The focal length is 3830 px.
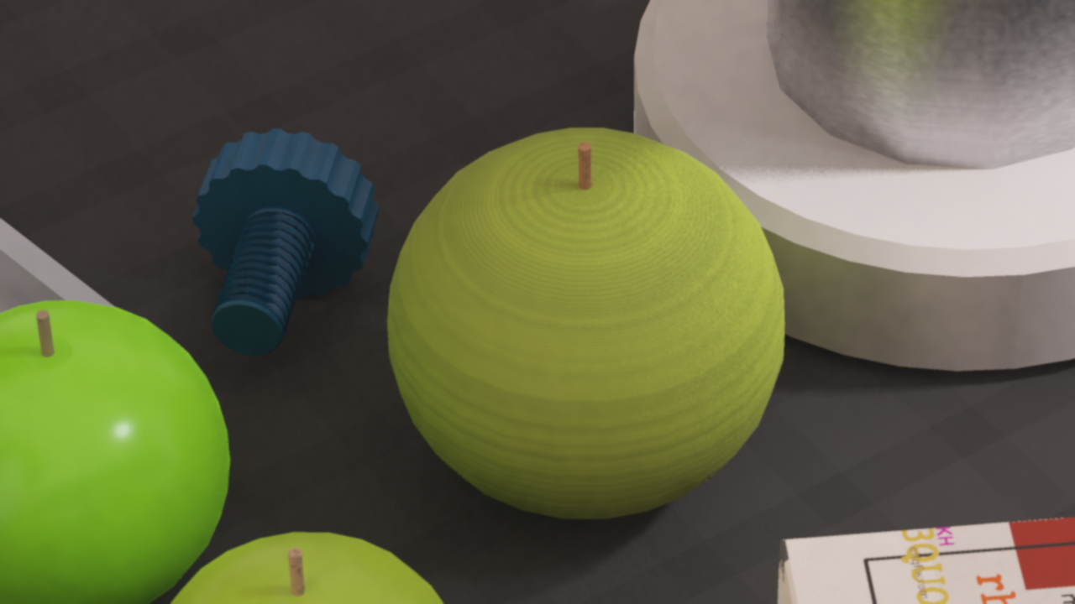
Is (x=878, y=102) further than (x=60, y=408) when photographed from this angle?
Yes

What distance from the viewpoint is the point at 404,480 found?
793mm

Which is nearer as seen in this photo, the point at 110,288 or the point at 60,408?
the point at 60,408

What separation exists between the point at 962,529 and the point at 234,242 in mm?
206

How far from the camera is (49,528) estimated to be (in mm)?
725

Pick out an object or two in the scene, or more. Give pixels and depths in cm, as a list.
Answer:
- bolt [280, 231]: 81.1 cm

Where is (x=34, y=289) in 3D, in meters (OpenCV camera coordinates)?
(-0.108, -0.003, 0.821)

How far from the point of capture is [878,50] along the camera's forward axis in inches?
31.28

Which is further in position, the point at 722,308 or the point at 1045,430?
the point at 1045,430

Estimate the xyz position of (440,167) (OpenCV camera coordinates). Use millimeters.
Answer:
(-22, -30, 865)

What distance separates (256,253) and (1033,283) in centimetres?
16.3

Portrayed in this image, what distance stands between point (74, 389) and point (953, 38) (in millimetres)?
196

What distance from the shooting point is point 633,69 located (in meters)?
0.890

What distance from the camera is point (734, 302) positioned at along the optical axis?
74.6 cm

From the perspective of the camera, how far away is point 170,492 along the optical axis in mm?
733

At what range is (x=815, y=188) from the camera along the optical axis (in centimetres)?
80.5

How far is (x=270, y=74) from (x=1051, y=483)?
0.216 m

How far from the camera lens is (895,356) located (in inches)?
31.82
